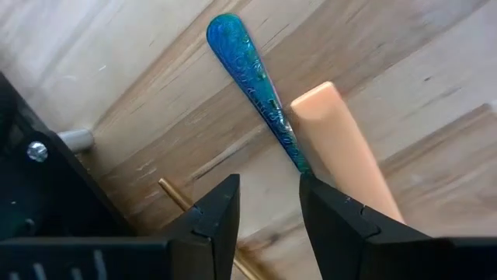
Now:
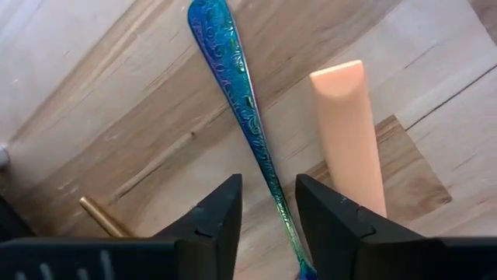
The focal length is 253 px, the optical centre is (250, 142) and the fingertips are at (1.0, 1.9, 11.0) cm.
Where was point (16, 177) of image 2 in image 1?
[99, 158]
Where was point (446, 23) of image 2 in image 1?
out of view
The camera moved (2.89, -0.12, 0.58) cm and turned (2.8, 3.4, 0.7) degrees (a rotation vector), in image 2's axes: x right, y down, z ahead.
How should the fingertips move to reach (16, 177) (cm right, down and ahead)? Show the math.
Match in image 1: (99, 158)
Lens distortion: small
Without the rotation = (99, 158) rotated by (-2.8, -3.4, -0.7) degrees = (77, 173)
Disparity in x = 77 - 16 = 61 px
Pixels from centre = 77 - 250 = -173 px
Depth = (focal length * move right - pixels from centre * move ahead) / disparity = (253 * 2.89 - (-173) * 0.58) / 61 = (731.17 - (-100.34)) / 61 = 831.51 / 61 = 13.6 cm
Right of the camera ~ -12.8 cm
Down from the camera ~ 1.9 cm
From the fingertips = (right, down, depth) - fingertips = (-12.8, 1.9, 13.6) - (1.0, 1.9, 11.0) = (-13.8, 0.0, 2.6) cm
Is that point where the fingertips would close? no
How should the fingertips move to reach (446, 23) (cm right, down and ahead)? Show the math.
Match in image 1: out of view, so can't triangulate
Depth by eye ~ 9.3 cm
Right of the camera = (x - centre x) * depth / focal length = (446 - 250) * 9.3 / 253 = 7.2 cm
Down from the camera = (y - centre y) * depth / focal length = (23 - 142) * 9.3 / 253 = -4.4 cm
From the fingertips = (right, down, depth) - fingertips = (7.2, -4.4, 9.3) - (1.0, 1.9, 11.0) = (6.2, -6.3, -1.7) cm
Is that point where the fingertips would close? no
